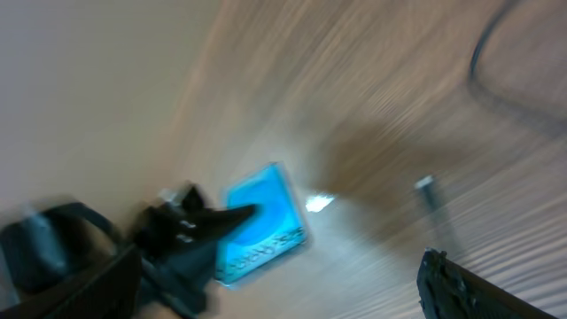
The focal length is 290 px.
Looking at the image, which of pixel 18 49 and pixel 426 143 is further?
pixel 18 49

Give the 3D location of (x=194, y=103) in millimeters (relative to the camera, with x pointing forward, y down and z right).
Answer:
(590, -114, -177)

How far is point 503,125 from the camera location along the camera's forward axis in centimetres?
23.8

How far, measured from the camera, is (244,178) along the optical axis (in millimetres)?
486

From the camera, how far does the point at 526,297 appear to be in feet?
0.76

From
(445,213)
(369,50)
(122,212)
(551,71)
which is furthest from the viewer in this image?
(122,212)

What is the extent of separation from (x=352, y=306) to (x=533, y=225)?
0.21 m

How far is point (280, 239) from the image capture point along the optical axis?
214 mm

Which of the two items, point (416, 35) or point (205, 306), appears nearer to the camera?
point (205, 306)

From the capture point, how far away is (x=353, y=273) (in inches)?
13.66

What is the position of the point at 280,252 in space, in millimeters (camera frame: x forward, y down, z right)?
(207, 67, 0)

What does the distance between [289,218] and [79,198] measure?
71.8 centimetres

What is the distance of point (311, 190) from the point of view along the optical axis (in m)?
0.39

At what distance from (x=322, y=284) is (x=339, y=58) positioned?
0.29m

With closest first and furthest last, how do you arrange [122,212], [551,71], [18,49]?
[551,71] < [18,49] < [122,212]

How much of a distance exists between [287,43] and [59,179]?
1.956 feet

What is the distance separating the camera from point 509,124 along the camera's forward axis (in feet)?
0.77

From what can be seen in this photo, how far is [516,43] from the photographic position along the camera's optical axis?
0.753 feet

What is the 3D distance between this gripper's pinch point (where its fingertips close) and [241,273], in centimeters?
13.2

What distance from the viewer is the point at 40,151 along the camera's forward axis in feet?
1.83

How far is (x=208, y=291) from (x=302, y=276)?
196 mm

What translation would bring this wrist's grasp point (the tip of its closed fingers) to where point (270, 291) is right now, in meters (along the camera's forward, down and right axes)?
(0.359, 0.175, -0.016)

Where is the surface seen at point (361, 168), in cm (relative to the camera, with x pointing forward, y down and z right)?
(33.3, 1.2, 9.4)

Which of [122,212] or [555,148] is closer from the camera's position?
[555,148]

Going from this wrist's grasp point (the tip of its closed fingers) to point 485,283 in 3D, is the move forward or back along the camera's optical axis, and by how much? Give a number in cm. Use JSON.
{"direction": "back", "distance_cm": 2.5}

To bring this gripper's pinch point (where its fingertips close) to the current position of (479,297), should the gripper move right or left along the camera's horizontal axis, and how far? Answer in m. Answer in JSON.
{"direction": "right", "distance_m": 0.047}

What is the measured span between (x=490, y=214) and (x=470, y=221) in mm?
17
